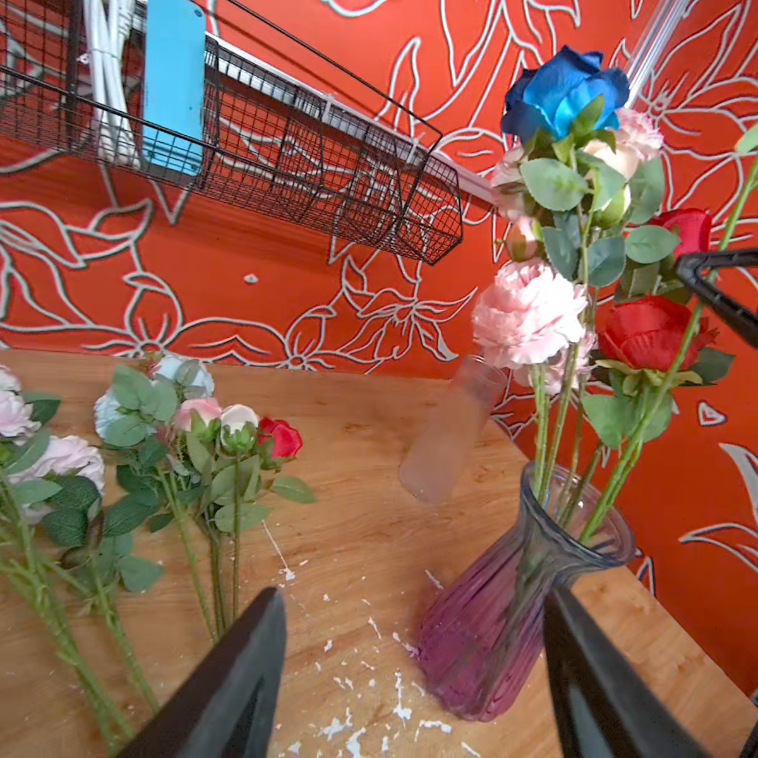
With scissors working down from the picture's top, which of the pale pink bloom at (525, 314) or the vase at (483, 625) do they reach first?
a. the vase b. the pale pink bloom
b. the pale pink bloom

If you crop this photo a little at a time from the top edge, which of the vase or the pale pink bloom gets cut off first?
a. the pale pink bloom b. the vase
a. the pale pink bloom

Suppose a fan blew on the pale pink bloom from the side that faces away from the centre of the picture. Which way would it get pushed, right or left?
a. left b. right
a. left

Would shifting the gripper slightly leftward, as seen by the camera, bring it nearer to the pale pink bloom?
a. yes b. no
b. no

